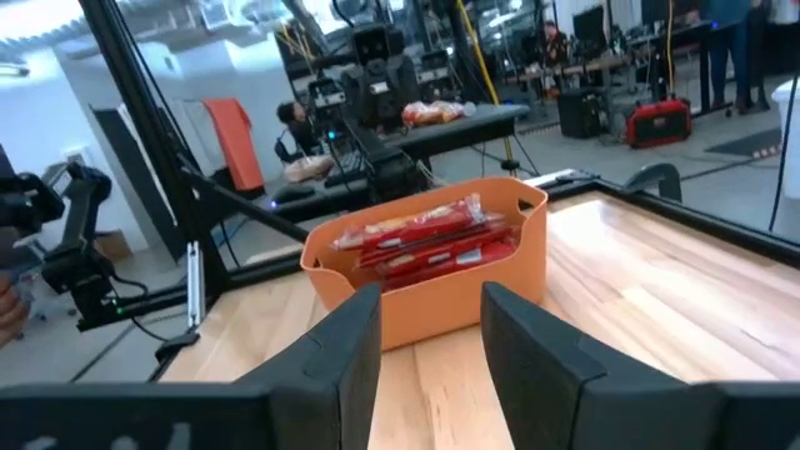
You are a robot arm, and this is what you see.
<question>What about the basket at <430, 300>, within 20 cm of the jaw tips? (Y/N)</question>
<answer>N.</answer>
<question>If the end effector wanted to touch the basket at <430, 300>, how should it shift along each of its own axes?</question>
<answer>2.4 cm right, then 16.1 cm down, then 26.9 cm forward.</answer>
